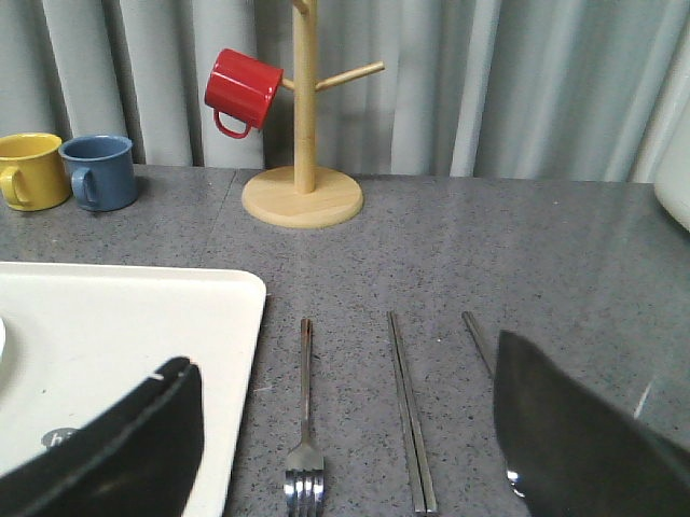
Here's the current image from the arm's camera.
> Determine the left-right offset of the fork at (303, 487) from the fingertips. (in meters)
0.027 m to the left
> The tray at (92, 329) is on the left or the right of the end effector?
Left
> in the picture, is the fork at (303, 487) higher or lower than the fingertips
Lower
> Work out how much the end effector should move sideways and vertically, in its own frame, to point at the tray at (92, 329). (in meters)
0.212 m to the left and 0.149 m down
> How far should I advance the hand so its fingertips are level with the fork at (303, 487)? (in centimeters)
Around 15.5 cm
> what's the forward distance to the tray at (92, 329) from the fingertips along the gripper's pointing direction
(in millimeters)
Around 291 mm
